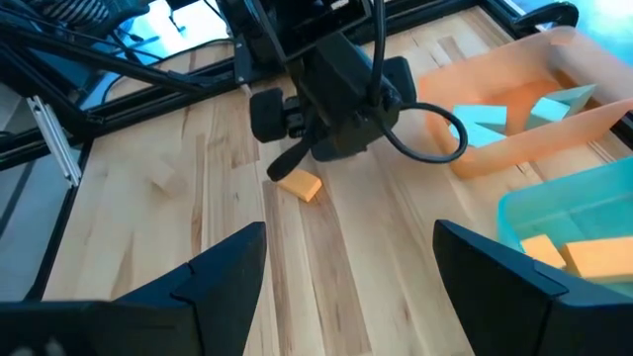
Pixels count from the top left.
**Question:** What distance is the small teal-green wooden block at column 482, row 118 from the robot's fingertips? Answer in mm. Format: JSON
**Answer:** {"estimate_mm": 343}

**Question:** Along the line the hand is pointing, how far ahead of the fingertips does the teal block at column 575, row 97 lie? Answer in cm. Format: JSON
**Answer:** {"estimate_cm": 27.4}

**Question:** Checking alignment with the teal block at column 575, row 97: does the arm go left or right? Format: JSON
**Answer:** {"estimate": "right"}

